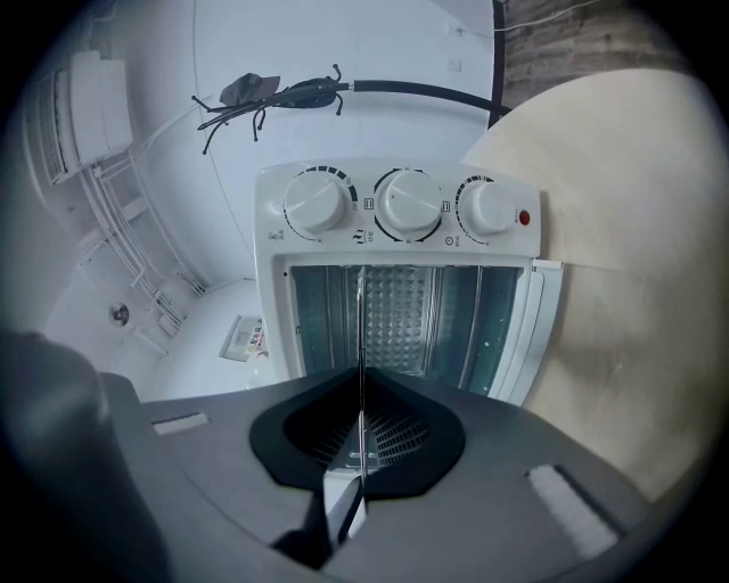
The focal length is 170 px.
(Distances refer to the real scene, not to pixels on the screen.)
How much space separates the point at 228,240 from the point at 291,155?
1.035 m

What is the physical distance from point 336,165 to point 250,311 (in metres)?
1.809

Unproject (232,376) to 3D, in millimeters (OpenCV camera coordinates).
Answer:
(-1028, 689, 1048)

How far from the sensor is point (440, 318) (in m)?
0.359

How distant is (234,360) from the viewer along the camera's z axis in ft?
3.769

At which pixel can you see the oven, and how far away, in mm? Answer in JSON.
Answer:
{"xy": [406, 206], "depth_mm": 94}

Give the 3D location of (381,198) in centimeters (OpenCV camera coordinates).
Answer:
(1.0, -5.9, 10.9)

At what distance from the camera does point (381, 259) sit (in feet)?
0.406

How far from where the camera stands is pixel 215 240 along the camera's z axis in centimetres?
137.1

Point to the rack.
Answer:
(359, 318)

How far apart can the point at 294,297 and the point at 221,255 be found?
6.637ft

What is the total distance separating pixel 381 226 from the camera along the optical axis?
11.3cm

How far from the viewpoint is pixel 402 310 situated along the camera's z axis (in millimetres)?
388

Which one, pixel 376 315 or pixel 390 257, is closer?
pixel 390 257

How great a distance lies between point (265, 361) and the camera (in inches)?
8.67

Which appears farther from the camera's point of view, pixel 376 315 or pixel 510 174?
pixel 376 315

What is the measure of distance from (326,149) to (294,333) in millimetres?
1237

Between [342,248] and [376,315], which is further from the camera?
[376,315]

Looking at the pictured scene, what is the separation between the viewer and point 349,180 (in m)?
0.106
